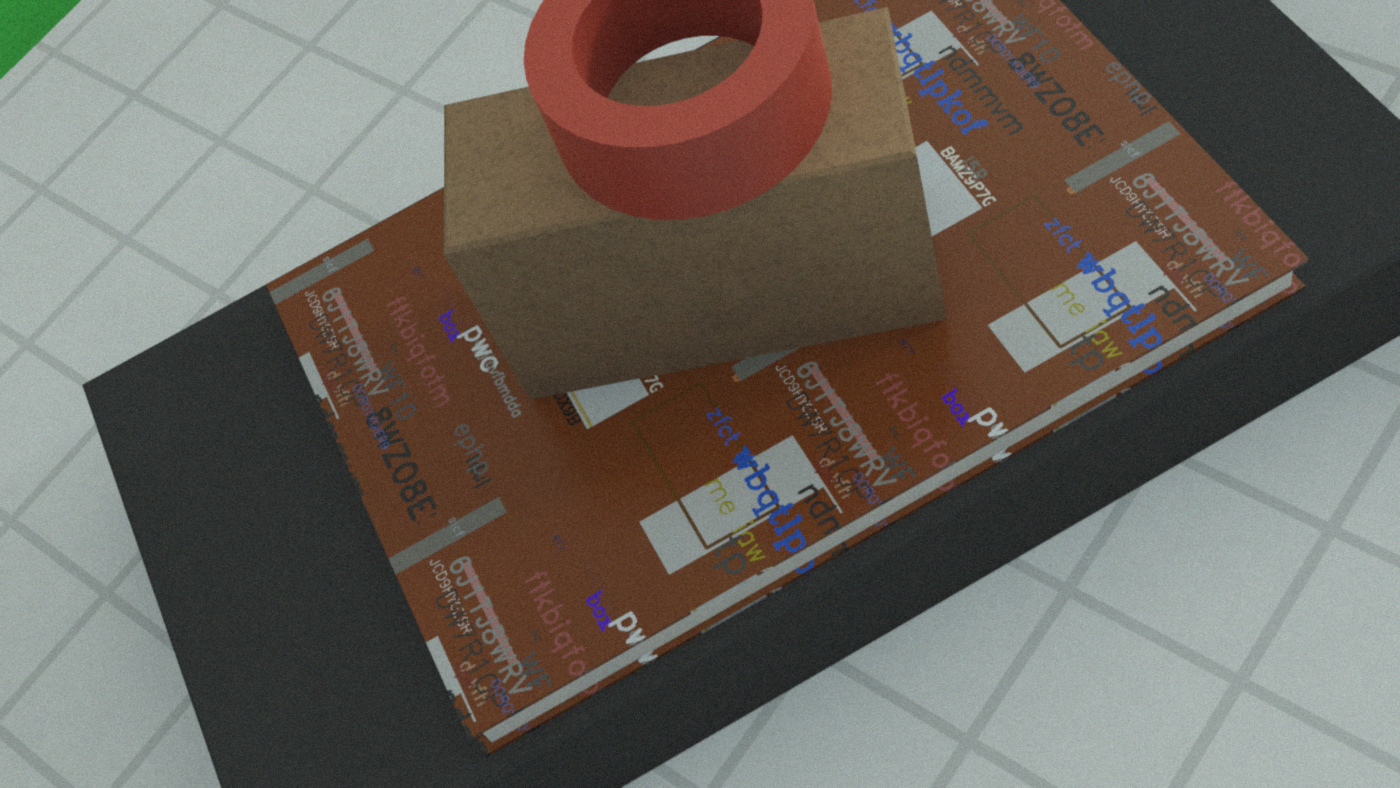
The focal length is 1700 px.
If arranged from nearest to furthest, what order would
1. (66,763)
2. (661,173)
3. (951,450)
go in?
(661,173) < (951,450) < (66,763)

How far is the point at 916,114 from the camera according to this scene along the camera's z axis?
0.346 metres

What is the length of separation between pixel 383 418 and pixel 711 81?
0.316 ft

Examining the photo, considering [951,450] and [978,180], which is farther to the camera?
[978,180]

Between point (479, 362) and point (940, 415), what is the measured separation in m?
0.093

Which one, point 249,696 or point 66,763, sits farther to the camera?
point 66,763

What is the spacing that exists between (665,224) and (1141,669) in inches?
4.86

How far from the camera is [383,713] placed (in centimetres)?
31.3

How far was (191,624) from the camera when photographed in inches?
13.10

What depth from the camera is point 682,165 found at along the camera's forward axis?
0.881ft

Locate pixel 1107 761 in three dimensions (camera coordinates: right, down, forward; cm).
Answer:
(7.4, 6.7, 31.1)

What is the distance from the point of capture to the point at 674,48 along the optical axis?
428 millimetres

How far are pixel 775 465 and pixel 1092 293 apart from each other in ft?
0.219

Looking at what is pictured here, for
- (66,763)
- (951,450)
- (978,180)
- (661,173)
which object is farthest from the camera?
(66,763)

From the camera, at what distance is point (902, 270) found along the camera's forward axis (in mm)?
304

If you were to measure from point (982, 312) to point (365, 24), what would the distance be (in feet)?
0.712

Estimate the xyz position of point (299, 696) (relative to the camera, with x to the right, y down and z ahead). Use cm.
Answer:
(-7.5, 5.7, 31.9)

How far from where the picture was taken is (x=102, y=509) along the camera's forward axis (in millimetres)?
393

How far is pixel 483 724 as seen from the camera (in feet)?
0.974

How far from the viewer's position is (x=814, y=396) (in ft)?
1.038

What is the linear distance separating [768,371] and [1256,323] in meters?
0.091

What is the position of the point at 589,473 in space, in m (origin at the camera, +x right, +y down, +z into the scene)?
(-0.021, 0.015, 0.319)

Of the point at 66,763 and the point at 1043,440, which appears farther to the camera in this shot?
the point at 66,763
